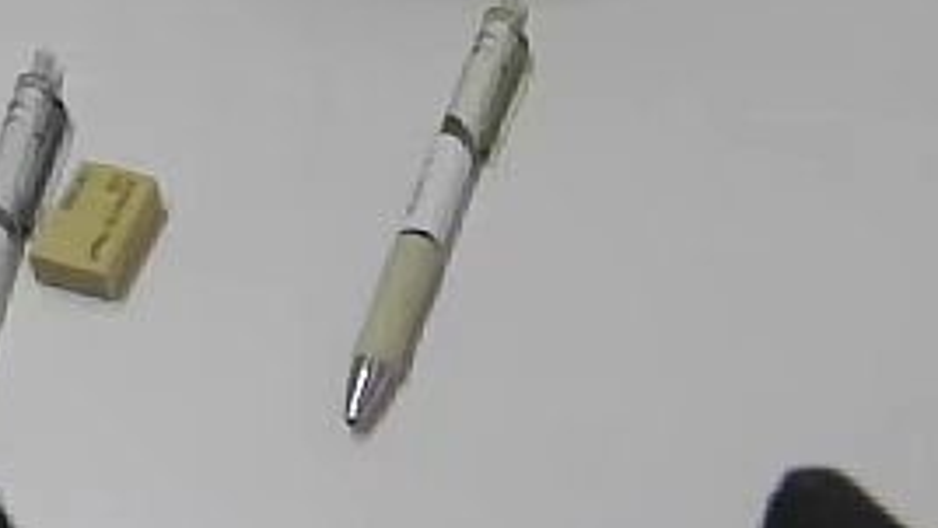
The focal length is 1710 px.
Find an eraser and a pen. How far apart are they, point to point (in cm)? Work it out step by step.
Eraser: at (92, 250), depth: about 41.0 cm
Pen: at (495, 68), depth: about 44.8 cm
Offset in the image plane: about 10.9 cm
Depth offset = 44.8 - 41.0 = 3.8 cm
Total distance = sqrt(offset in the image plane^2 + depth offset^2) = sqrt(10.9^2 + 3.8^2) = 11.5 cm
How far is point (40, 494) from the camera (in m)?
0.382
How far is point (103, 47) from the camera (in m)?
0.465
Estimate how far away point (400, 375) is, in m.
0.399
